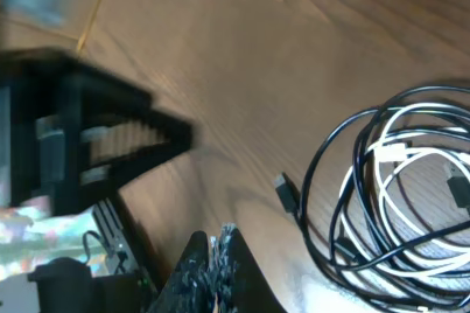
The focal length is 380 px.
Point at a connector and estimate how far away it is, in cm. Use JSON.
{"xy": [287, 192], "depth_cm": 37.5}
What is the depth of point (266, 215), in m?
0.40
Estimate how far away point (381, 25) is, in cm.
33.2
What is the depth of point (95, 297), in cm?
45.8
